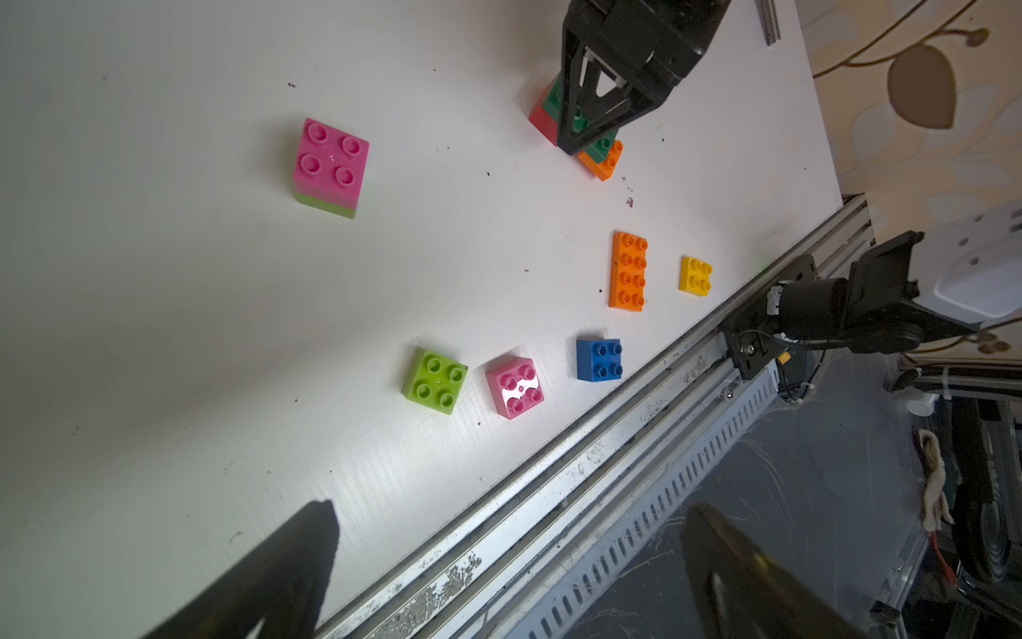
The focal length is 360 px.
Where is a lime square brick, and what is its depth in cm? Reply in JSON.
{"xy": [438, 374], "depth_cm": 22.9}
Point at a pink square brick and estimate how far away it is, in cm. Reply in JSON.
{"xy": [331, 152], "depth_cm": 18.6}
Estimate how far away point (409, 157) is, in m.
0.241
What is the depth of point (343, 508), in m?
0.217
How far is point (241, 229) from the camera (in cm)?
19.8
